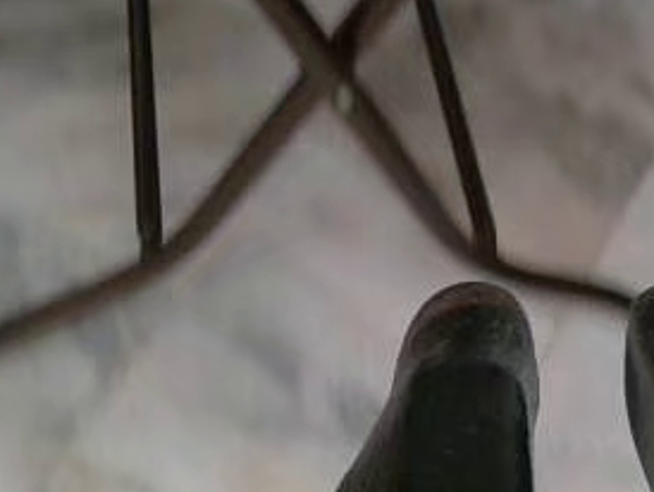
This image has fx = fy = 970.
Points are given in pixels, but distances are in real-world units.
As the crow flies, point (x=321, y=352) to point (x=509, y=25) is 17 inches.
Seen from the camera, point (x=60, y=84) lies at a depth of 39 inches.
Relative to the camera, point (x=321, y=352) sits at a depth of 34 inches.
The estimated depth of point (x=576, y=139) from the camera is 38 inches.
Comparing point (x=509, y=25) and point (x=268, y=454), the more distant object is point (x=509, y=25).
The depth of point (x=256, y=364) is 33 inches.
The depth of point (x=268, y=445) is 32 inches.
